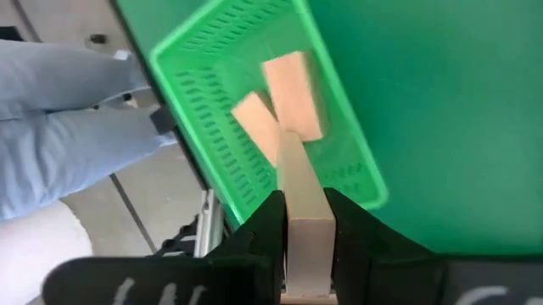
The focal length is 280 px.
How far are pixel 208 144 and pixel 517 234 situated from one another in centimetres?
22.7

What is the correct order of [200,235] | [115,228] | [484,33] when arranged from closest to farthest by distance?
[484,33] < [200,235] < [115,228]

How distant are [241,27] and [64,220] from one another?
2002mm

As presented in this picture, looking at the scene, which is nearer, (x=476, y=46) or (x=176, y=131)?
(x=476, y=46)

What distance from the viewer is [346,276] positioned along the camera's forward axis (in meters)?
0.07

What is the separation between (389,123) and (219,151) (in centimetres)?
12.8

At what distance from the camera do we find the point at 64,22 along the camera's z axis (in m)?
1.37

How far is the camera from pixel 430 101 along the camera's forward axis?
0.602ft

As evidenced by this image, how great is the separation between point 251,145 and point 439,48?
15.0cm

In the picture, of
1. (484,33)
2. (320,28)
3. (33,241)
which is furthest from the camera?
(33,241)

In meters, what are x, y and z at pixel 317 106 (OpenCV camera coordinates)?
(0.031, -0.033, 0.191)

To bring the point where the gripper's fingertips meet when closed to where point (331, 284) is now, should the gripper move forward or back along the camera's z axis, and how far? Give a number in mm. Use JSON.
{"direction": "back", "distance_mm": 22}

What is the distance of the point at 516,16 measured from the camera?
0.15 m

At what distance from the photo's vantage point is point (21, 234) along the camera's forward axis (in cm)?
144.9

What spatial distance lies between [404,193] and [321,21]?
0.474 feet

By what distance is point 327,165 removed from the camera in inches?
8.84

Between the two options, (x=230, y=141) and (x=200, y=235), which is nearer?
(x=230, y=141)

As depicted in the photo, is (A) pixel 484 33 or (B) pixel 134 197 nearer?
(A) pixel 484 33

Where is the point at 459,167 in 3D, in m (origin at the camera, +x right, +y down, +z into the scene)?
(0.130, 0.009, 0.190)

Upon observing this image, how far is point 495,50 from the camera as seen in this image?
0.16 meters

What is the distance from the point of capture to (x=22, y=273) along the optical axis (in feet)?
4.53

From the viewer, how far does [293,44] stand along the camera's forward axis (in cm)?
20.9

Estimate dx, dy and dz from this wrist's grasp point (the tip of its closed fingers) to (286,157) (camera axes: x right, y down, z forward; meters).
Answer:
(-0.004, -0.017, 0.032)

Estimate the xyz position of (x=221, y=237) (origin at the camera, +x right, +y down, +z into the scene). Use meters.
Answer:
(-0.054, 0.086, 0.284)

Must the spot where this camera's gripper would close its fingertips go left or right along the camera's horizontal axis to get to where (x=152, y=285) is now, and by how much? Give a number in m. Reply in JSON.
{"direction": "left", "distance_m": 0.026}

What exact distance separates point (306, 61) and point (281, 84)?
23 millimetres

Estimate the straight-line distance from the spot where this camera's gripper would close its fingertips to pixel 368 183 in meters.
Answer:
0.09
